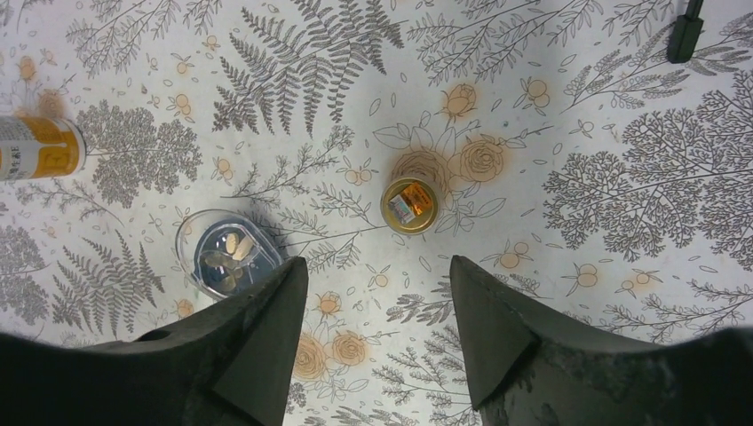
To bring the tool in line with the bottle located at (43, 148), nudge it left.
Depth-wise, along the approach, the bottle located at (43, 148) lies in front of the fingers by 15 cm.
